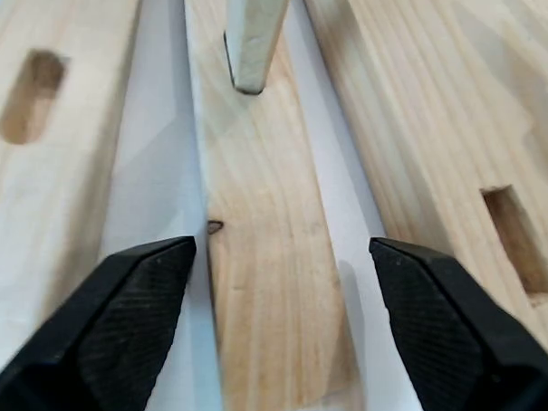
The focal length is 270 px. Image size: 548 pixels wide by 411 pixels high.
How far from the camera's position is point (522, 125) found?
0.122m

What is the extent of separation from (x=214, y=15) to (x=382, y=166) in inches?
3.61

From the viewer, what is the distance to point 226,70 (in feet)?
0.352

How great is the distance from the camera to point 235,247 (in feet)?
0.287

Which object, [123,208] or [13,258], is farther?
[123,208]

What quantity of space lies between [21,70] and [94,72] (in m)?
0.024

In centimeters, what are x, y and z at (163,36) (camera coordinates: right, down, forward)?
(-5.3, -8.0, 13.9)

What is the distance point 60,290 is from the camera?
7.9 centimetres

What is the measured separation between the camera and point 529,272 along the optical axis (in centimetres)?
10.2

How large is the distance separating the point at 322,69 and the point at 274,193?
96mm

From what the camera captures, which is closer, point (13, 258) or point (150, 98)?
point (13, 258)

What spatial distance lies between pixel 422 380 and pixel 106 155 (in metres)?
0.124

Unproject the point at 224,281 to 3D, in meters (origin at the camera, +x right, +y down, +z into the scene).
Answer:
(-0.015, 0.023, 0.083)

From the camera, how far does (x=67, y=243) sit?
0.083 meters

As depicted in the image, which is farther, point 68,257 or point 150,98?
point 150,98

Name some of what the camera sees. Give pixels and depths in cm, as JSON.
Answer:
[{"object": "flat bar", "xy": [263, 288], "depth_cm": 8.3}]

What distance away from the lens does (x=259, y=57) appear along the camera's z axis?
90mm

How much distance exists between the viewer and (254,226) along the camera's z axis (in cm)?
9.1
